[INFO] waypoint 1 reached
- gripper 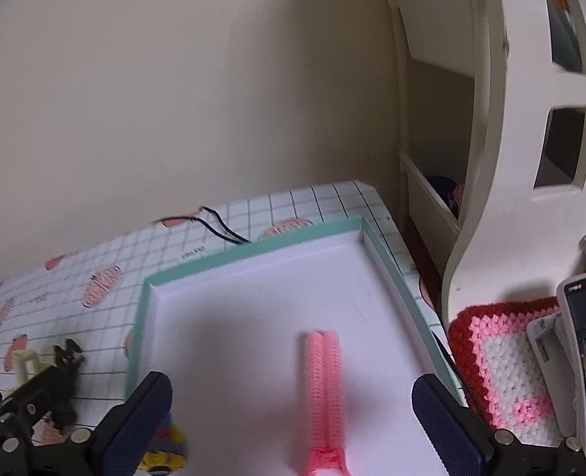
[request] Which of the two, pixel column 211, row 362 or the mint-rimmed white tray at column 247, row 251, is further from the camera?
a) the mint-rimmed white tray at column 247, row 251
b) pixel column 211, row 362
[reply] a
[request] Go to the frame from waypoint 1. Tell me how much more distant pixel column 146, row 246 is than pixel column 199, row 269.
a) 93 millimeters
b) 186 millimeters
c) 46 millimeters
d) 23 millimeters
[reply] a
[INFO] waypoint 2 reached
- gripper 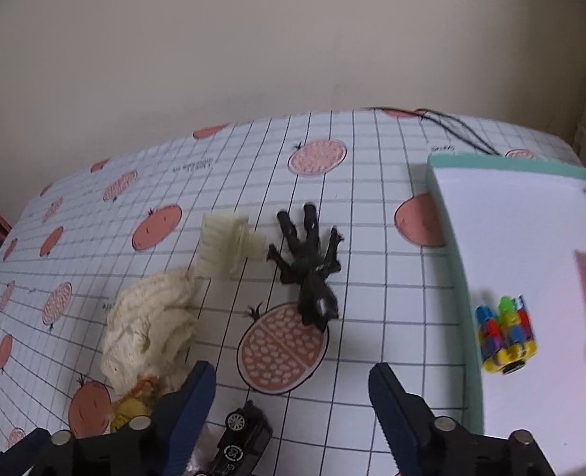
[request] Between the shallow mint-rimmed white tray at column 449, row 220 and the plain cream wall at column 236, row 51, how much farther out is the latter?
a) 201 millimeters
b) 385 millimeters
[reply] a
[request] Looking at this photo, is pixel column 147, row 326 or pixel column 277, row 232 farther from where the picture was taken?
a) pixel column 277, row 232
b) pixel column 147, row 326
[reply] a
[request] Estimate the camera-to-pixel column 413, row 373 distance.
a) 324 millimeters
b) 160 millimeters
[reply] b
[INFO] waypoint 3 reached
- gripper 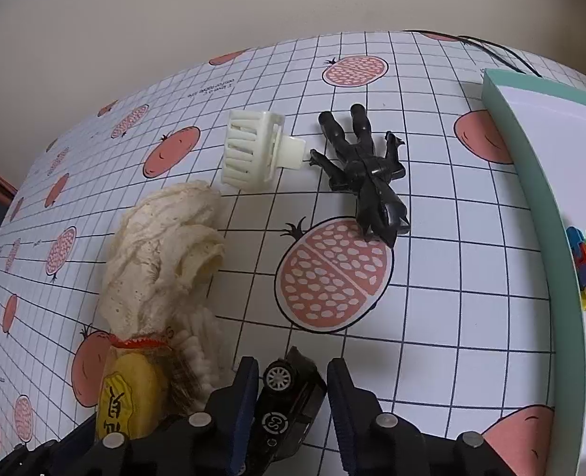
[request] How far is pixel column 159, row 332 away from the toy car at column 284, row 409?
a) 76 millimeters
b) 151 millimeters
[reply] a
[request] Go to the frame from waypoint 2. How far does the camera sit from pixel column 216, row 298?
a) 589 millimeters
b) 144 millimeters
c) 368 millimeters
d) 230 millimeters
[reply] d
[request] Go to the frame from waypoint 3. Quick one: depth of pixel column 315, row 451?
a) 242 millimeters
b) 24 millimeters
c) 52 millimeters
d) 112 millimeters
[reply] d
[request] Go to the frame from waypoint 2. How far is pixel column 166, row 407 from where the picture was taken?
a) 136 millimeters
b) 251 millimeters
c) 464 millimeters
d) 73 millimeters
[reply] d
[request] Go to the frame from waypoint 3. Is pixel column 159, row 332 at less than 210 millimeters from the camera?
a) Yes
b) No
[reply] a
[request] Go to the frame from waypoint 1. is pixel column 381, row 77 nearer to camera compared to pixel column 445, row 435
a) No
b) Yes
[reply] a
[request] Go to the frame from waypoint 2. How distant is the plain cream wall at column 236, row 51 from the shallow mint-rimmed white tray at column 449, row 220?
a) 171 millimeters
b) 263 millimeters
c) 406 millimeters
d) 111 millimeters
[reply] c
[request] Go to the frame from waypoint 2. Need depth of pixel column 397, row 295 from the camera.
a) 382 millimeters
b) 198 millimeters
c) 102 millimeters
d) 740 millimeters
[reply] b
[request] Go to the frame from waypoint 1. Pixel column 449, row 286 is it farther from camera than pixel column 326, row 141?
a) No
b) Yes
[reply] a
